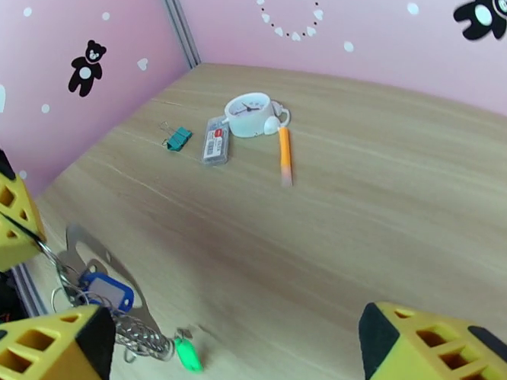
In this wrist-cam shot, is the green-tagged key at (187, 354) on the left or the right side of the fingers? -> I'd say left.
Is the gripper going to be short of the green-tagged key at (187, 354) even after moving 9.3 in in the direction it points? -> No
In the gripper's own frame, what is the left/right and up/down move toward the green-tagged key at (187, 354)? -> You'd move 2.0 in to the left and 8.5 in down.
